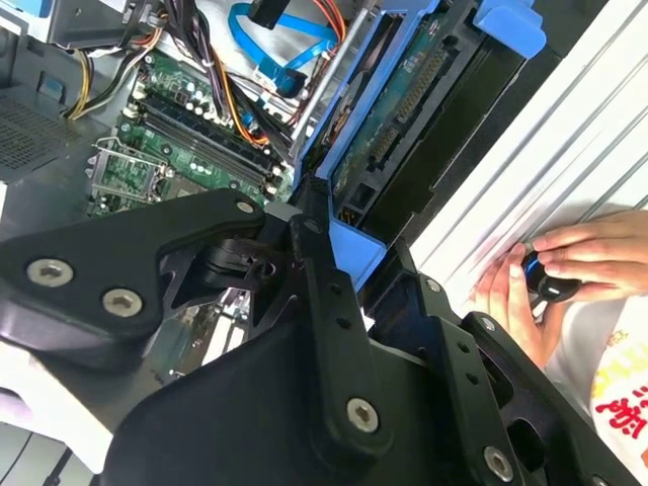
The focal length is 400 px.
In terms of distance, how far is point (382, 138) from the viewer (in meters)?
0.124

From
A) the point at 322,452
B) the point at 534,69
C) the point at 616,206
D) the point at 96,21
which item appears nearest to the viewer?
the point at 322,452

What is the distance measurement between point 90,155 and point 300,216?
13.72 inches

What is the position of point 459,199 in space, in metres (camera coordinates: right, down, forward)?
(0.150, -0.045, 0.440)

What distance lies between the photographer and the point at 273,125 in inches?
13.10

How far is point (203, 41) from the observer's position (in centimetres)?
30.0

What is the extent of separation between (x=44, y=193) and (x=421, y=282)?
0.341m

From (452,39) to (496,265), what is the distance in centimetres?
41.2

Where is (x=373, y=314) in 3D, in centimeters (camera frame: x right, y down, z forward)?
(1.7, 2.5, 13.5)

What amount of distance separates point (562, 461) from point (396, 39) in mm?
129

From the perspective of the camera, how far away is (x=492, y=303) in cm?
45.8

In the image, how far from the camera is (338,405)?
0.062m

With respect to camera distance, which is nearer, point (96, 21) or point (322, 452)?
point (322, 452)

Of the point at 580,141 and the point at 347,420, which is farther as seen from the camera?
the point at 580,141

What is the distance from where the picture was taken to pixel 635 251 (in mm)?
392

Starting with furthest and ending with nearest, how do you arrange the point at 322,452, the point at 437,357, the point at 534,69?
the point at 534,69
the point at 437,357
the point at 322,452

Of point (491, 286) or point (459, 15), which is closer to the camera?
point (459, 15)

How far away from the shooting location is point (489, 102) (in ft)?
0.364

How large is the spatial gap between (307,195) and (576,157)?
0.394 meters

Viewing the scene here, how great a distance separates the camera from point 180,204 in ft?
0.317

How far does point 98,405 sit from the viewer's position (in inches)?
2.34

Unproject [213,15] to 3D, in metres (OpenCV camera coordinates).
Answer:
(-0.098, -0.204, 0.359)

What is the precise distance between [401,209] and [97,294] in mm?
90
